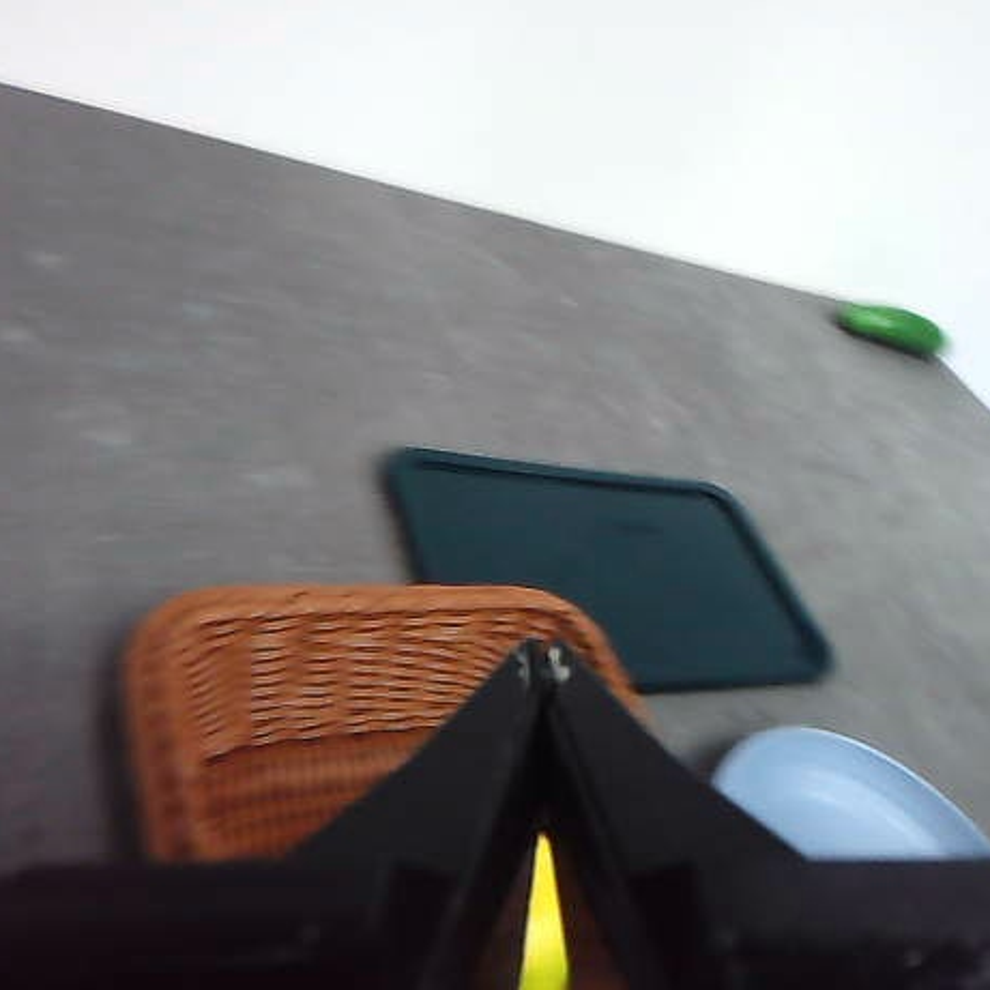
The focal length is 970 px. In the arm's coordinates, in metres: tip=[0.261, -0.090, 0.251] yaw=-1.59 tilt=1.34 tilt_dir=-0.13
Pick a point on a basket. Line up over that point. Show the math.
Basket: pixel (314, 701)
Going straight down, the gripper lands: below the image
Gap right in the image ≈ 0.003 m
Gap up in the image ≈ 0.164 m
Image right, in the arm's axes = (cos(yaw), sin(yaw)) = (cos(-1.59), sin(-1.59)) = (-0.019, -1.000)
Image up, in the arm's axes = (-sin(yaw), cos(yaw)) = (1.000, -0.019)
Move = gap right × image right + gap up × image up = 0.003 × (-0.019, -1.000) + 0.164 × (1.000, -0.019) = (0.164, -0.006) m
New position = tip + move = (0.261, -0.090) + (0.164, -0.006) = (0.425, -0.096) m
Distance to move = √(0.164² + (-0.006)²) = 0.164 m
Already lined up (within 0.02 m)? 0.164 ≥ 0.02, so no
